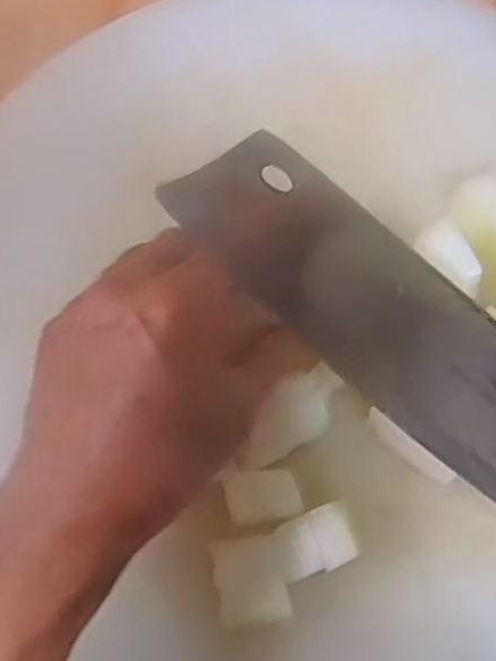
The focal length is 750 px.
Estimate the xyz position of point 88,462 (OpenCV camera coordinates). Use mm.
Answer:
(-54, 45, 264)

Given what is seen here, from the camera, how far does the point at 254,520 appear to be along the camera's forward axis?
1.070 feet

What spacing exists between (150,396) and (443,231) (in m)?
0.154

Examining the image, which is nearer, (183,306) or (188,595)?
(183,306)

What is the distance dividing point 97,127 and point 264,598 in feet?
0.810

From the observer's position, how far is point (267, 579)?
0.319 meters

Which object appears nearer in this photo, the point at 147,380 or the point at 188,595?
the point at 147,380

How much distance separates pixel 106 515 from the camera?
26.3 centimetres

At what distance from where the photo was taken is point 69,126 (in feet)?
1.300

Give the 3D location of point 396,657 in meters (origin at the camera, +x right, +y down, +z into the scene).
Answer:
(0.063, 0.138, 0.320)

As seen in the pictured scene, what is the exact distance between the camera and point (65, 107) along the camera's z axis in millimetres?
397

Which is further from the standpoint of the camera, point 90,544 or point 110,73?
point 110,73

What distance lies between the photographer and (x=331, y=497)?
13.25 inches

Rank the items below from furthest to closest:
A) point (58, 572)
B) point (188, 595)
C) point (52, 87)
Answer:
point (52, 87), point (188, 595), point (58, 572)

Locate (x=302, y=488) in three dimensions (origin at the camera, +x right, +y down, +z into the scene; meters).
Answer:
(0.025, 0.071, 0.340)

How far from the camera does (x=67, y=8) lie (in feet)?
1.559

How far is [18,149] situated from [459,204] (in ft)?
0.746

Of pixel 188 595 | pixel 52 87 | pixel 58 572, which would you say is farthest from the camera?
pixel 52 87

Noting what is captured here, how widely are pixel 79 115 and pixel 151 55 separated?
2.12 inches

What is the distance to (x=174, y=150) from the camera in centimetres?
40.1

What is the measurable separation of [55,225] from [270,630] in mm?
219

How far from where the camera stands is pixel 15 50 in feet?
1.523

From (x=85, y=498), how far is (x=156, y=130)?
0.706 ft
